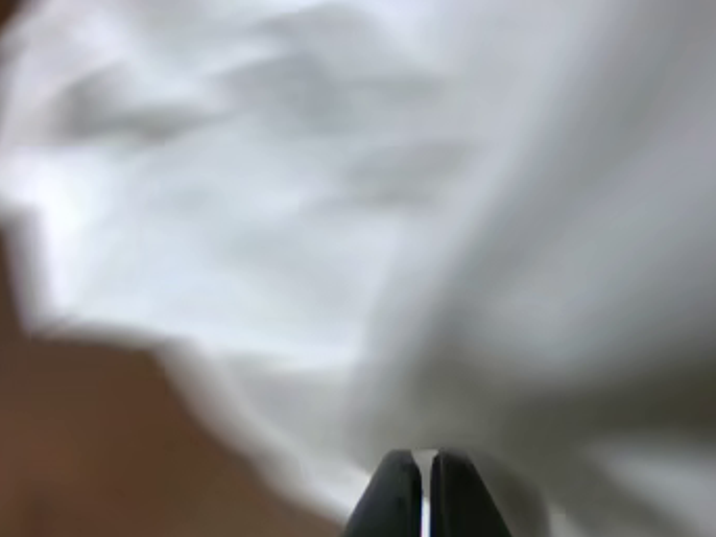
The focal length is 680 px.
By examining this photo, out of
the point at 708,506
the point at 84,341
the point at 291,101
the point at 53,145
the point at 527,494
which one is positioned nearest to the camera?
the point at 708,506

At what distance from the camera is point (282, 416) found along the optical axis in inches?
6.65

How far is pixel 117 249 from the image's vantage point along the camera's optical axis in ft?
0.64

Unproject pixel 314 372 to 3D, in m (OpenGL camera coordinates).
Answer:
(-0.010, -0.024, -0.161)

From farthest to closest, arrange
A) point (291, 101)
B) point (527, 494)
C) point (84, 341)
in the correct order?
point (84, 341) → point (291, 101) → point (527, 494)

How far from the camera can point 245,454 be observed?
0.19 meters

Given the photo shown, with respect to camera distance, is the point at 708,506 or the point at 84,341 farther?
the point at 84,341

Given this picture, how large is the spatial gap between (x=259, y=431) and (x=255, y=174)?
2.55 inches

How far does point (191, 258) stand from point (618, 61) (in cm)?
11.5

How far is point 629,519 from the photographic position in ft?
0.39

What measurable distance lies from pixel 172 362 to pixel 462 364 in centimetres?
10.6

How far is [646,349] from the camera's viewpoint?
0.11 meters

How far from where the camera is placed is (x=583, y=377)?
0.12 m

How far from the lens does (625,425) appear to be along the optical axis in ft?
0.38

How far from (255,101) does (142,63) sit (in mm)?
43

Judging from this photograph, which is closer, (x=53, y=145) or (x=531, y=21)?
(x=531, y=21)

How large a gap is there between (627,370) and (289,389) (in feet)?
0.27

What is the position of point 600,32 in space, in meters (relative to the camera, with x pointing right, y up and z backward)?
(0.042, 0.040, -0.111)

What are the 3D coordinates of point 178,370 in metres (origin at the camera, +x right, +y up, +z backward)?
(-0.053, -0.030, -0.209)

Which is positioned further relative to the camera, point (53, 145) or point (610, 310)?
point (53, 145)

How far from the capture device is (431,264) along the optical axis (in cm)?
14.0

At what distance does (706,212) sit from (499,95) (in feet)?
0.14

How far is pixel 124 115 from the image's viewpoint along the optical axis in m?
0.19
